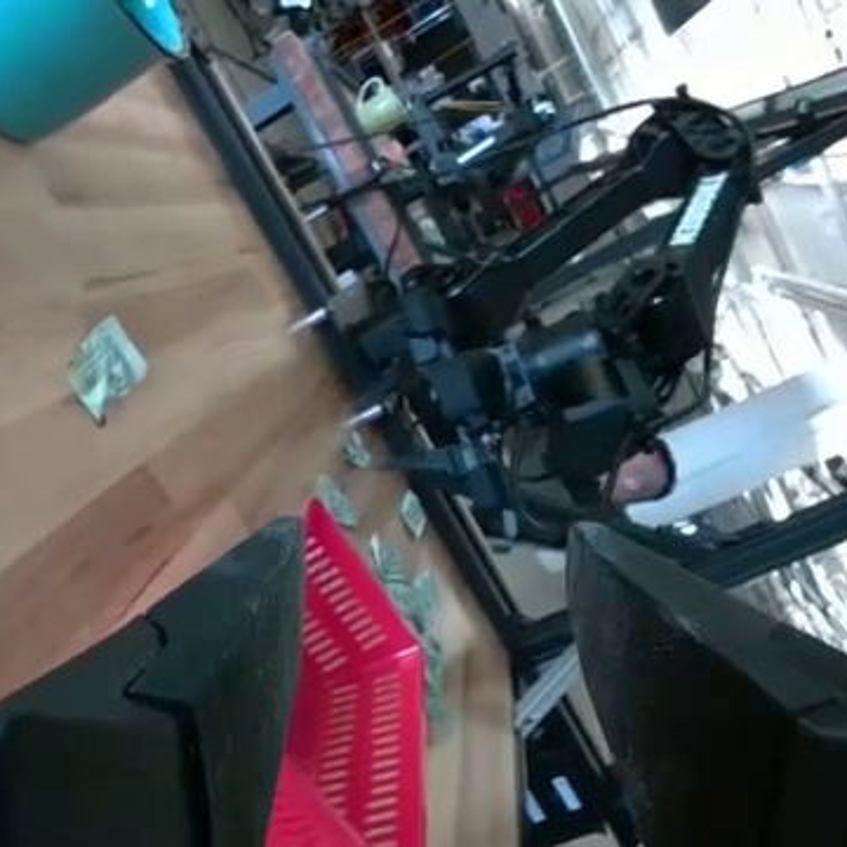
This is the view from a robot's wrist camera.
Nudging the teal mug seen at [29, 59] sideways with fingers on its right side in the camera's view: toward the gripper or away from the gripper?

Away from the gripper.

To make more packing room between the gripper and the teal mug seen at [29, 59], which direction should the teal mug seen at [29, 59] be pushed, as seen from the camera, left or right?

Left.

